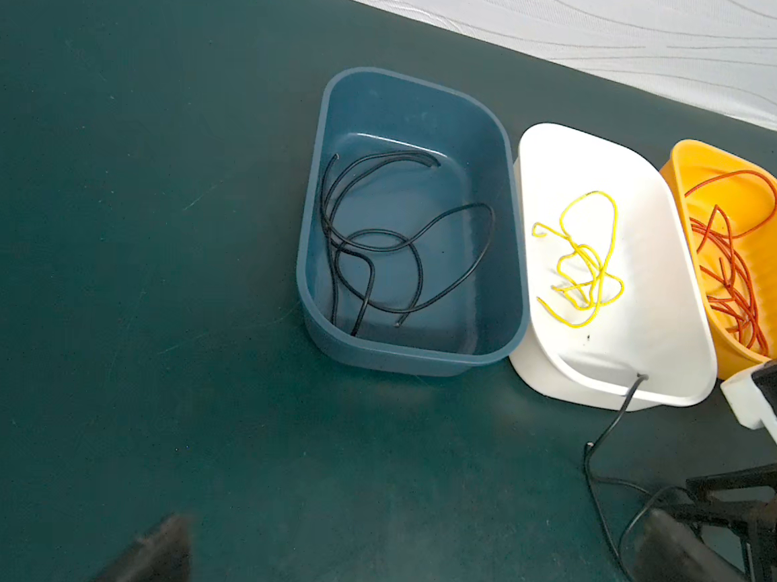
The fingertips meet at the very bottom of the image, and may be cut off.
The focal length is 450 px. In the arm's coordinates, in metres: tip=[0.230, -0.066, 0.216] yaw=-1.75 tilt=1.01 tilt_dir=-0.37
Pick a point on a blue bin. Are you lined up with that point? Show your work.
Blue bin: at (385, 109)
Going straight down, the gripper lands at: (302, 558)
Offset right in the picture ~ 0.033 m
Offset up in the picture ~ 0.334 m
Picture right, in the arm's axes = (cos(yaw), sin(yaw)) = (cos(-1.75), sin(-1.75)) = (-0.178, -0.984)
Picture up, in the arm's axes = (-sin(yaw), cos(yaw)) = (0.984, -0.178)
Move = offset right * picture right + offset up * picture up = 0.033 * (-0.178, -0.984) + 0.334 * (0.984, -0.178) = (0.323, -0.092) m
New position = tip + move = (0.230, -0.066) + (0.323, -0.092) = (0.553, -0.158) m
Length of the move = sqrt(0.323**2 + (-0.092)**2) = 0.336 m
Lined up (within 0.02 m)? 0.336 >= 0.02, so no
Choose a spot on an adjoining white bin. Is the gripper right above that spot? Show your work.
Adjoining white bin: at (649, 333)
Going straight down, the gripper lands at: (302, 558)
Offset right in the picture ~ 0.290 m
Offset up in the picture ~ 0.165 m
Picture right, in the arm's axes = (cos(yaw), sin(yaw)) = (cos(-1.75), sin(-1.75)) = (-0.178, -0.984)
Picture up, in the arm's axes = (-sin(yaw), cos(yaw)) = (0.984, -0.178)
Move = offset right * picture right + offset up * picture up = 0.290 * (-0.178, -0.984) + 0.165 * (0.984, -0.178) = (0.111, -0.315) m
New position = tip + move = (0.230, -0.066) + (0.111, -0.315) = (0.341, -0.381) m
Length of the move = sqrt(0.111**2 + (-0.315)**2) = 0.334 m
Lined up (within 0.02 m)? 0.334 >= 0.02, so no
